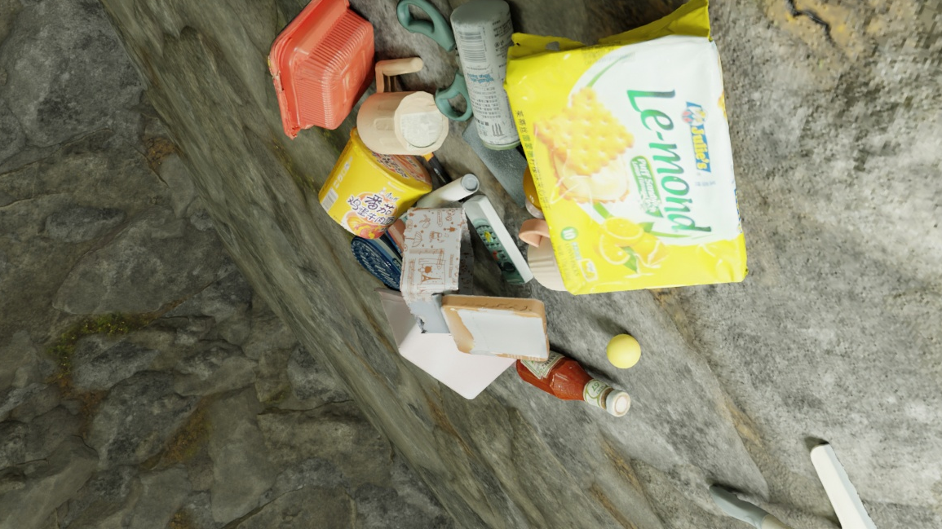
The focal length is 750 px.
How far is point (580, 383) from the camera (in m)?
1.015
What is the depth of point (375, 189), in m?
1.002
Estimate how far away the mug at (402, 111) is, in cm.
96.2
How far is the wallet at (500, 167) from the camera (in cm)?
87.7
